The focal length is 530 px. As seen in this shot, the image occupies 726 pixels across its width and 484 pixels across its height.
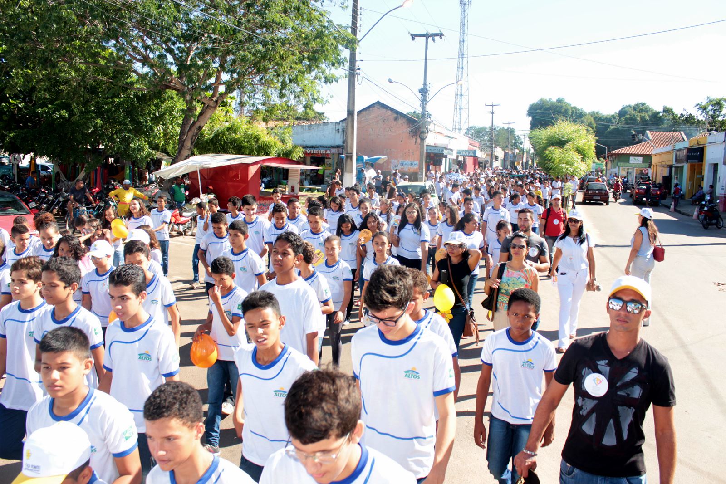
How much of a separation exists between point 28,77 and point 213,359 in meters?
18.8

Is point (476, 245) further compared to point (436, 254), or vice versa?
point (476, 245)

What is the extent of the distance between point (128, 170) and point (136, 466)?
27.5m

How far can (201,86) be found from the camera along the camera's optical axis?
19.1m

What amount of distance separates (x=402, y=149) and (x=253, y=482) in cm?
4005

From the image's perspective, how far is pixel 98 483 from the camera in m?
2.49

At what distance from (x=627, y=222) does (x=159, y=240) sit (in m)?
20.5

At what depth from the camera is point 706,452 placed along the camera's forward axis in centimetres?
462

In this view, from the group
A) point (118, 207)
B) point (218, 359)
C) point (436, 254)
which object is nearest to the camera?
point (218, 359)

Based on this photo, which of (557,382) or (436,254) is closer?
(557,382)

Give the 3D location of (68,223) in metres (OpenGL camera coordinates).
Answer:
(-8.60, 0.54, -15.55)

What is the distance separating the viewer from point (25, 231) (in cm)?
640

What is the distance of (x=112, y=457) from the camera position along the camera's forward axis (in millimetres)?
2727

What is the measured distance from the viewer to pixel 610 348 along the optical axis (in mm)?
2803

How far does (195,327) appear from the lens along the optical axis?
7.80 meters

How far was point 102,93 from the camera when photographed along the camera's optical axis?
1977 centimetres

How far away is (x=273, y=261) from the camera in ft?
14.5

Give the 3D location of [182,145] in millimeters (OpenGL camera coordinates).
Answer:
(-7155, 3834, -21141)

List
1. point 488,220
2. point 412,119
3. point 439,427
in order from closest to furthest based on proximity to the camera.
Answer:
point 439,427 < point 488,220 < point 412,119

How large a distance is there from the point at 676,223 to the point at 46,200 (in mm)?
26587

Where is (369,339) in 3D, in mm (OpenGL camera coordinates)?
(36, -535, -2936)

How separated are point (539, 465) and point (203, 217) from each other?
773cm
